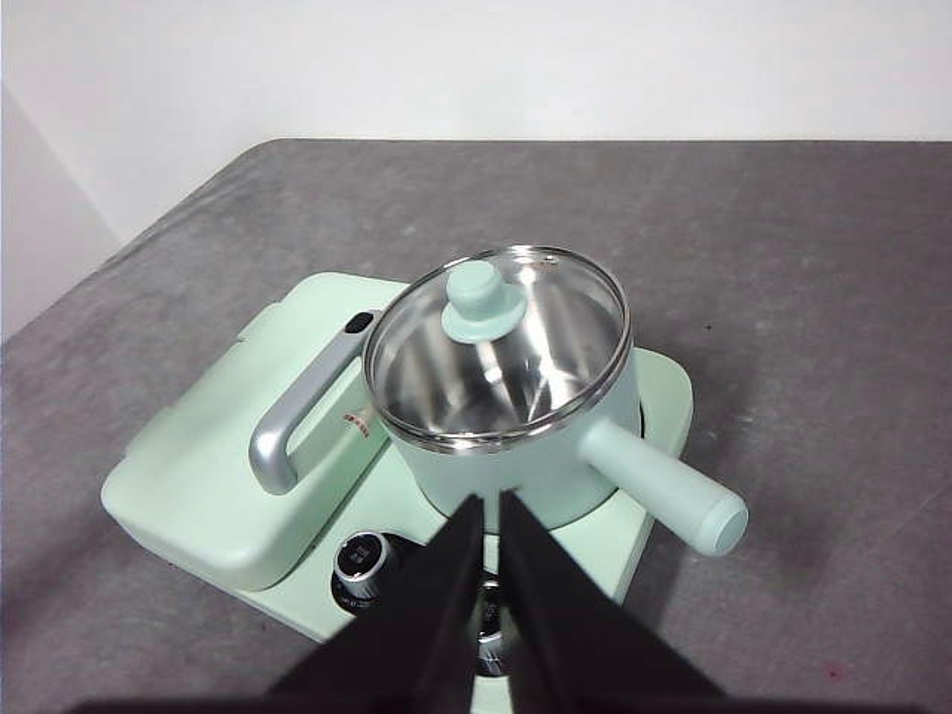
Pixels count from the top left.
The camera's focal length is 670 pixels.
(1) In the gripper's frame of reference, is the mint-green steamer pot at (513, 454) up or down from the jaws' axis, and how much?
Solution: down: 3.8 inches
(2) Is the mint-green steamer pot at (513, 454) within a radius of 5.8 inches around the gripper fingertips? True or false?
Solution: false
